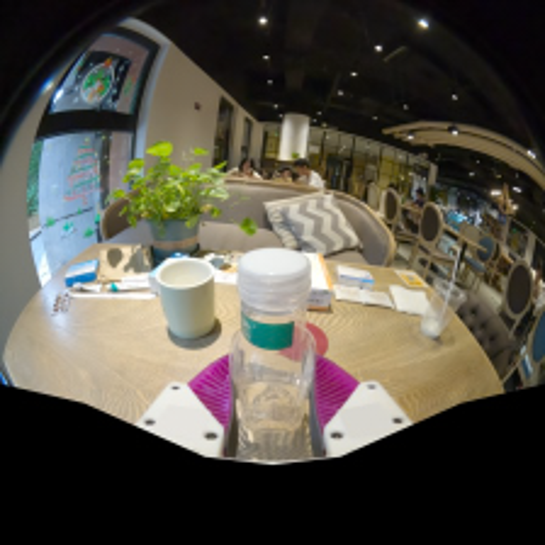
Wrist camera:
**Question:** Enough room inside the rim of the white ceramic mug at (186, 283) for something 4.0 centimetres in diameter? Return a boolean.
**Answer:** True

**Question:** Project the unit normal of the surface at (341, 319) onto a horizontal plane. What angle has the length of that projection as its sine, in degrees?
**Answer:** 0

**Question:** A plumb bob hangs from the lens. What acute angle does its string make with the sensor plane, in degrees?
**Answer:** 29

